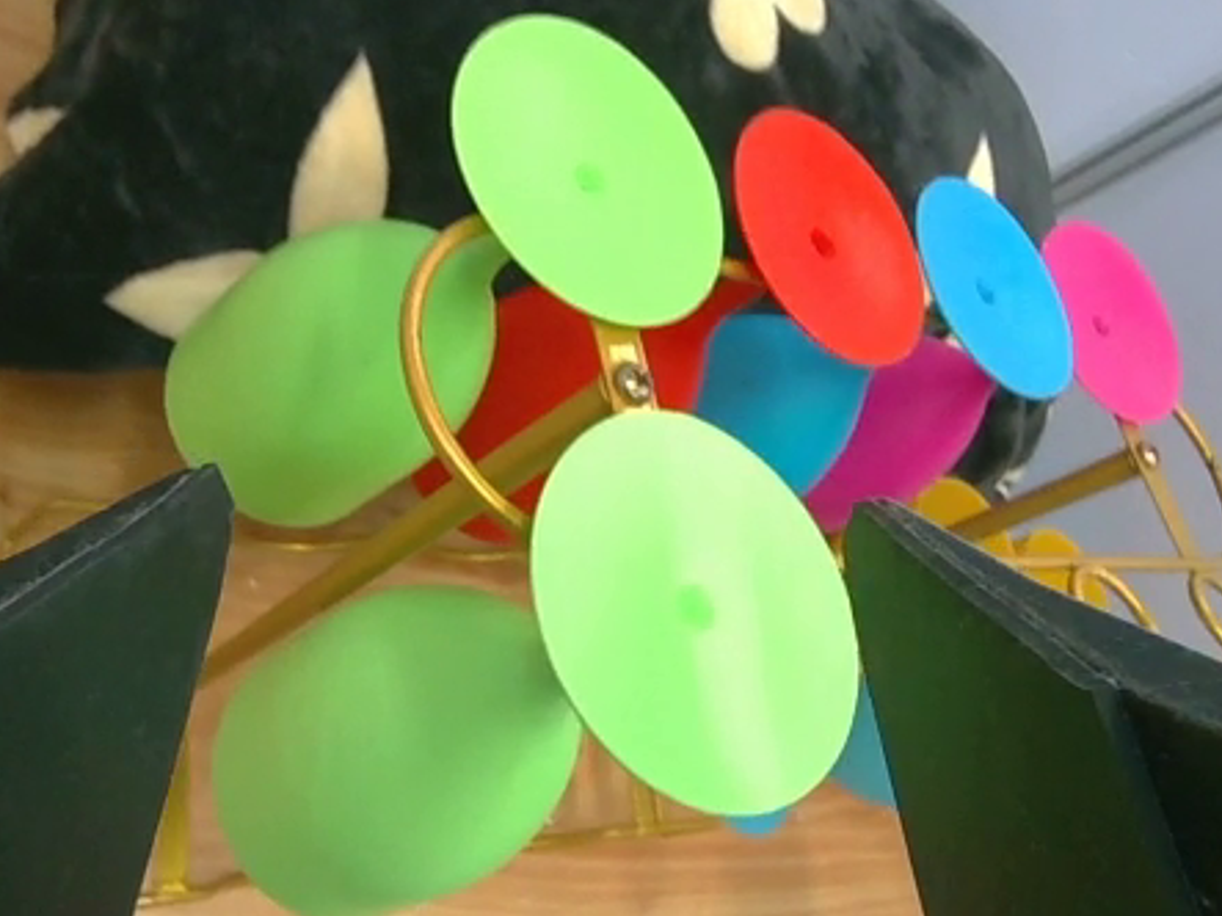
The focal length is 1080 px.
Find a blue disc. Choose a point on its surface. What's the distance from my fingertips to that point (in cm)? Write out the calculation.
Where the fingertips would meet: at (532, 513), depth ≈ 14.9 cm
Blue disc: at (997, 293), depth ≈ 33.6 cm
Ahead = object depth − fingertip depth = 33.6 − 14.9 = 18.7 cm
Right of the fingertips ≈ 14.4 cm
Down from the fingertips ≈ -4.5 cm
Total distance = √(ahead² + right² + down²) = √(18.7² + 14.4² + (-4.5)²) = 24.0 cm
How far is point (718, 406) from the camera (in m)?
0.382
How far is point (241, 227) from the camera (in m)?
0.421
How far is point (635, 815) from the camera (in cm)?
57.7
